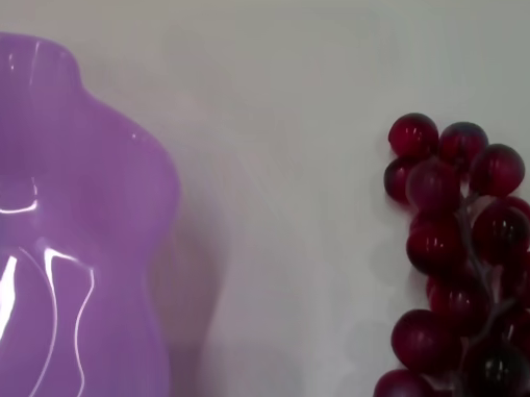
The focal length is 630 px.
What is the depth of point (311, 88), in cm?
28.6
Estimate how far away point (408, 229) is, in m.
0.25
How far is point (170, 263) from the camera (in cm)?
25.7
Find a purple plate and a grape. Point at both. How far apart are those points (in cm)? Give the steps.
Purple plate: at (34, 202), depth ≈ 27.0 cm
Grape: at (425, 344), depth ≈ 21.6 cm
Gap in the image plane ≈ 16.4 cm
Depth gap = 27.0 − 21.6 = 5.4 cm
Straight-line distance = √(gap in the image plane² + depth gap²) = √(16.4² + 5.4²) = 17.3 cm
